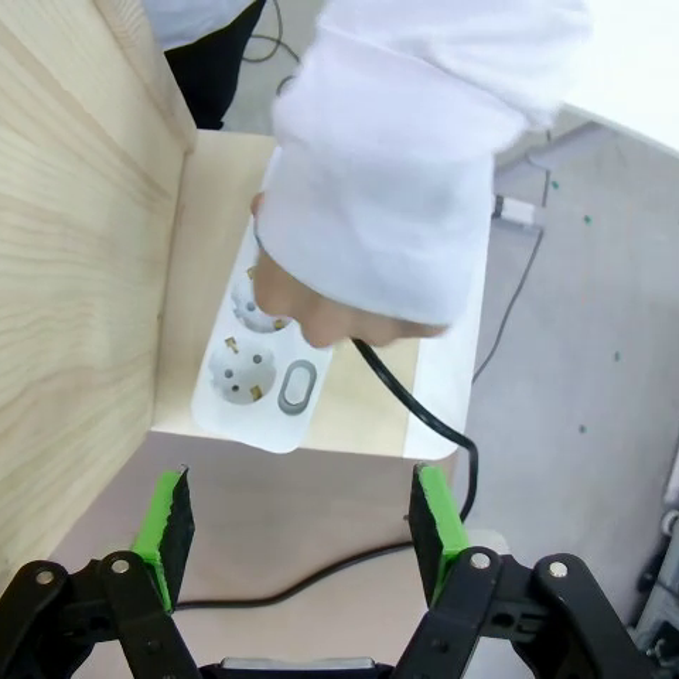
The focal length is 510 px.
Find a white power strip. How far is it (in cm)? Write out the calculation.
Location: (260, 381)
Endpoints: (215, 320), (329, 357)
Span in pixels = √((329 - 215)² + (357 - 320)²) = 120 px
Real span ≈ 6.8 cm
Depth = focal length · real span / span in pixels = 510 · 6.8 / 120 = 28.9 cm
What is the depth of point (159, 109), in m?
0.228
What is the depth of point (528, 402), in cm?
133.6
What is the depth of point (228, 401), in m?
0.288
